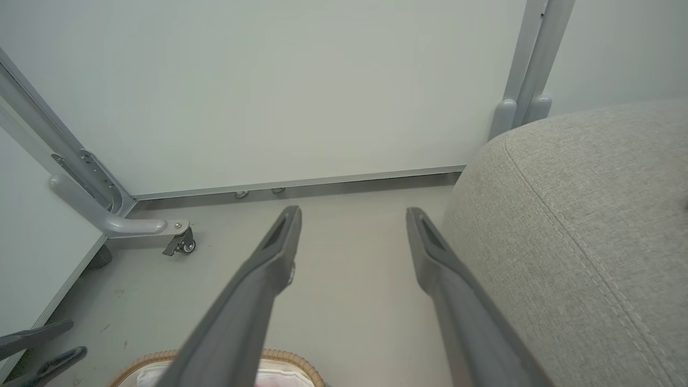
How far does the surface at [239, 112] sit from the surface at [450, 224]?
~45.2 cm
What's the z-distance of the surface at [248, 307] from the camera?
~6.8 cm
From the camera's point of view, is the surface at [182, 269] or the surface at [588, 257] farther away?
the surface at [182, 269]
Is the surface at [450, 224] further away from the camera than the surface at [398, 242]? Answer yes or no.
no
